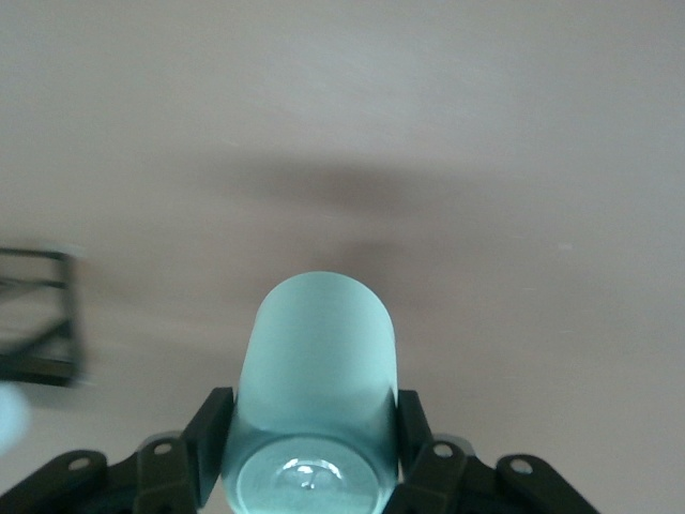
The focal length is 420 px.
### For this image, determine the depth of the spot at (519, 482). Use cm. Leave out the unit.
9.8

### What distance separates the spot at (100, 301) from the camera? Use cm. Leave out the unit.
36.7

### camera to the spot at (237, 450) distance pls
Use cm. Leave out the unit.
12.3

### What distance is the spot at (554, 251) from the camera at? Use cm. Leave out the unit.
34.2

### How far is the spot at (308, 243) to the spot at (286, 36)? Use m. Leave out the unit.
0.156

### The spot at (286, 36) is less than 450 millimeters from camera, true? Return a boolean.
True

